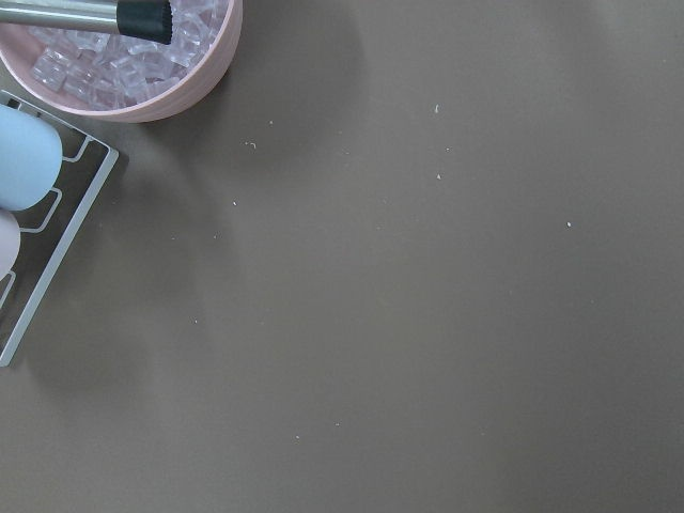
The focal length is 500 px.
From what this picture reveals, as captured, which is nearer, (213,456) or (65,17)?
(65,17)

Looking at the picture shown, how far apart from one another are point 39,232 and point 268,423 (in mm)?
272

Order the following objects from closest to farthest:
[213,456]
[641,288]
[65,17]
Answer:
[65,17]
[641,288]
[213,456]

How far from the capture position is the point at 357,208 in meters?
0.434

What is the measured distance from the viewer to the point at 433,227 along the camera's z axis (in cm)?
42.6

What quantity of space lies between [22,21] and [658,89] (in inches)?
19.86

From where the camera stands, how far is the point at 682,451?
39.3cm

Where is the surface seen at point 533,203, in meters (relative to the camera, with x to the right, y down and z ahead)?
(0.161, -0.047, 0.418)

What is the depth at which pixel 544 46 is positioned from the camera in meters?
0.425

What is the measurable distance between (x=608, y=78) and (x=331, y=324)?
0.313 m

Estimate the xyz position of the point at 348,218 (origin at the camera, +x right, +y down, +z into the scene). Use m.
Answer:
(0.006, -0.036, 0.434)

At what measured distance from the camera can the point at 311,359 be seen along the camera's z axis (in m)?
0.429

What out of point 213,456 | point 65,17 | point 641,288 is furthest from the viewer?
point 213,456

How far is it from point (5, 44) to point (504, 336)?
0.460 metres

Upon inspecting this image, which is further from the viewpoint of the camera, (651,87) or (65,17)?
(651,87)

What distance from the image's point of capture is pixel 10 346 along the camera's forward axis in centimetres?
45.3

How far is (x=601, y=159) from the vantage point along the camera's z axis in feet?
1.359

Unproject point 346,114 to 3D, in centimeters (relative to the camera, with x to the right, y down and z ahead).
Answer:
(0.4, -12.8, 44.0)

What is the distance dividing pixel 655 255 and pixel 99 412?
496 millimetres

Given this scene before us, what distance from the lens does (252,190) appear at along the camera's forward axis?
44.5 centimetres

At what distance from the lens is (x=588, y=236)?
1.350ft

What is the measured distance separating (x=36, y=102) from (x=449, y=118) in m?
0.386

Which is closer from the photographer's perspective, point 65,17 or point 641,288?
point 65,17
